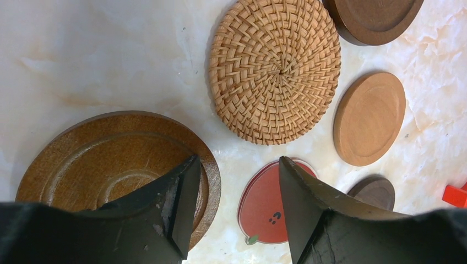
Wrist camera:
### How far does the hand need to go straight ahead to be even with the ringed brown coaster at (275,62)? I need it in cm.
About 5.8 cm, forward only.

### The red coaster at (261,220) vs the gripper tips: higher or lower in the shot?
In the shot, the red coaster at (261,220) appears lower than the gripper tips.

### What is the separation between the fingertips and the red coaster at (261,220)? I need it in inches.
Close to 3.1 in.

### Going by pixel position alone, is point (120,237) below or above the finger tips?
In the photo, point (120,237) is below the finger tips.

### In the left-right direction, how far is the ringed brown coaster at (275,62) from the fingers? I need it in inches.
Estimate: 1.0 in to the right.

